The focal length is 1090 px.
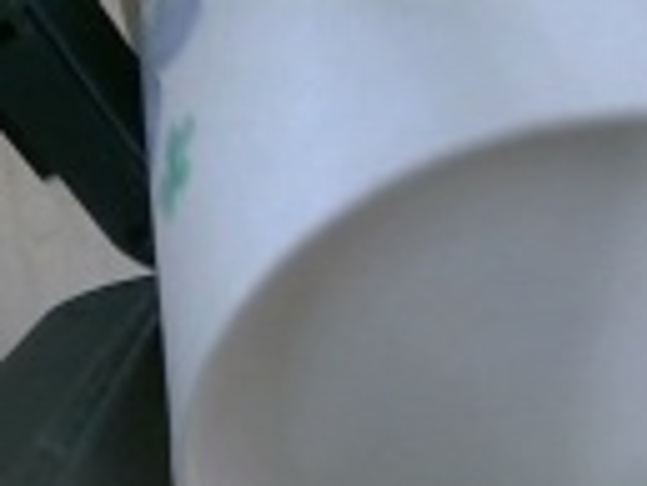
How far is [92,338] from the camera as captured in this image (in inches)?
3.08

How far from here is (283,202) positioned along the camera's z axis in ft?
0.233

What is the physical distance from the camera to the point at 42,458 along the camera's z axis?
6.4 cm

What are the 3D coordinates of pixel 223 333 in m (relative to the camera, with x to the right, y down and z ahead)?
(-0.006, 0.006, 0.071)

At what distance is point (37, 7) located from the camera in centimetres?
11.2

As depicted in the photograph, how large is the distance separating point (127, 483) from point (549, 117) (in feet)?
0.121

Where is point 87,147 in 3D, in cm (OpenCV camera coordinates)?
(-2.4, -1.0, 11.8)

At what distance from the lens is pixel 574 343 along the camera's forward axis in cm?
7.6

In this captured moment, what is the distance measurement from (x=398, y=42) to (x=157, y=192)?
0.025 m

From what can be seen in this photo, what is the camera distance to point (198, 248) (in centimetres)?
7.7

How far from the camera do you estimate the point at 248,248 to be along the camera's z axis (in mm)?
72

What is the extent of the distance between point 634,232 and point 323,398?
0.026m

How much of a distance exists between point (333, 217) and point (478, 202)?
0.43 inches

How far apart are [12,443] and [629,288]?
3.8 cm

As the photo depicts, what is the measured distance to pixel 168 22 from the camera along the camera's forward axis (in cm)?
9.9

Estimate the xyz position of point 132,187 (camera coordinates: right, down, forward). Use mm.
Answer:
(-20, -6, 121)

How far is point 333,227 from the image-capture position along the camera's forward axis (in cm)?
6.9
